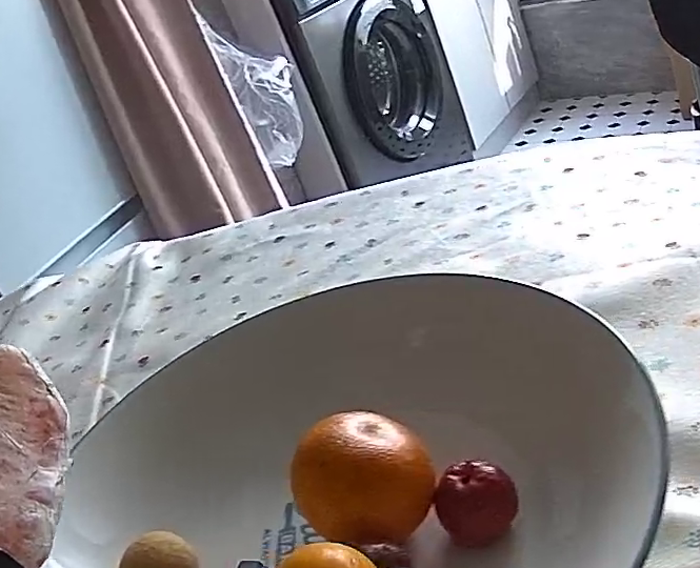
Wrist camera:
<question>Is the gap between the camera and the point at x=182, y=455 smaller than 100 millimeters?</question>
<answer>Nope.</answer>
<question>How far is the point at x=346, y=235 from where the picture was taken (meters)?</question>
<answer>I'd say 0.451 meters.</answer>
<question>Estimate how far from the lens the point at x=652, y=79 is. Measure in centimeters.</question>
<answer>It's 247.0 centimeters away.</answer>
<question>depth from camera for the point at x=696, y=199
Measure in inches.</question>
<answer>About 13.9 inches.</answer>
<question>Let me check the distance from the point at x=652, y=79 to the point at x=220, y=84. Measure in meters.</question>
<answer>Best guess: 1.716 meters.</answer>
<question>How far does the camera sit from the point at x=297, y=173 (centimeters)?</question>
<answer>Looks like 173.2 centimeters.</answer>
